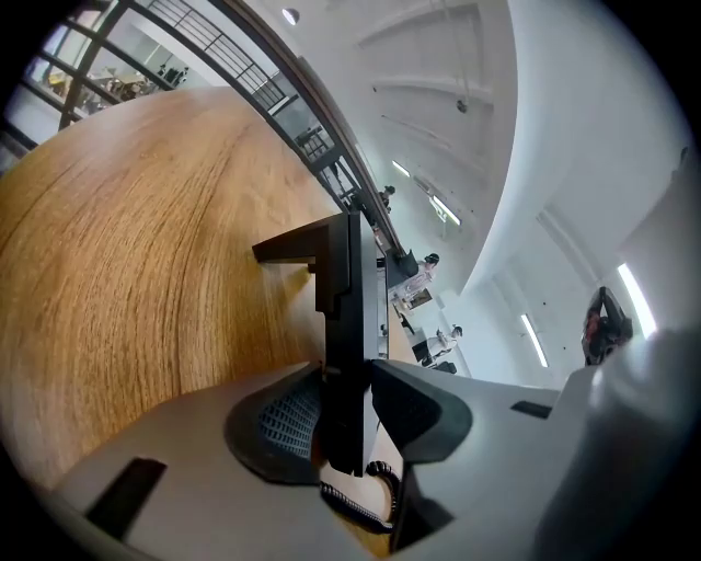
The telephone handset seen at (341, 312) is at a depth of 10 cm.
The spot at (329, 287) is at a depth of 10 cm.
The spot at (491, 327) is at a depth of 337 cm.
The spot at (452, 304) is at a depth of 399 cm.
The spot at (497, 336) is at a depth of 322 cm.
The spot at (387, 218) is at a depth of 117 cm.
